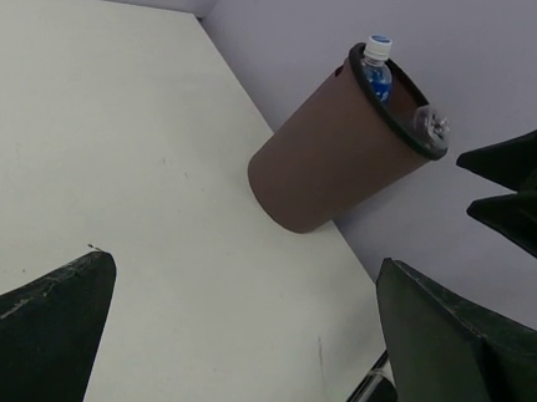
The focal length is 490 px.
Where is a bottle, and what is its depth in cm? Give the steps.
Location: (378, 49)
Edge pixels: (376, 36), (376, 96)
Size in pixels = 96 - 36 = 60 px
Physical size: about 7.3 cm
Distance from the camera = focal length * physical size / size in pixels = 490 * 7.3 / 60 = 59.6 cm
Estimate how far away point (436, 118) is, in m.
0.689
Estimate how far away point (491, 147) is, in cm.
45.8
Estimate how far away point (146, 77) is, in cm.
73.3
